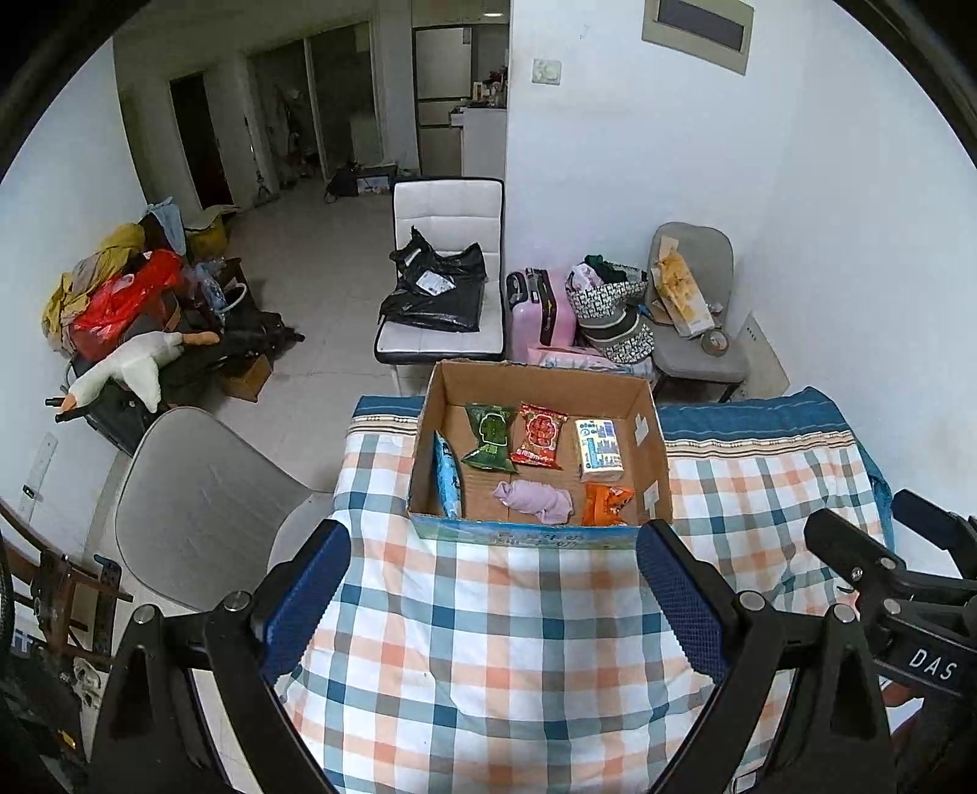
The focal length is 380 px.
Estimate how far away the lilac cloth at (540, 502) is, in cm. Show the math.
Physical span ≈ 11.1 cm
Edge pixels: (495, 489), (572, 512)
Span in the image = √((572 − 495)² + (512 − 489)²) = 80 px
Depth = focal length × physical span / span in the image = 380 × 11.1 / 80 = 52.7 cm
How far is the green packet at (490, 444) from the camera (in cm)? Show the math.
Physical span ≈ 10.5 cm
Edge pixels: (488, 471), (493, 405)
Span in the image = √((493 − 488)² + (471 − 405)²) = 66 px
Depth = focal length × physical span / span in the image = 380 × 10.5 / 66 = 60.5 cm
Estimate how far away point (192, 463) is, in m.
0.540
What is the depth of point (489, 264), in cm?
132.6
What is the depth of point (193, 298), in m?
1.426
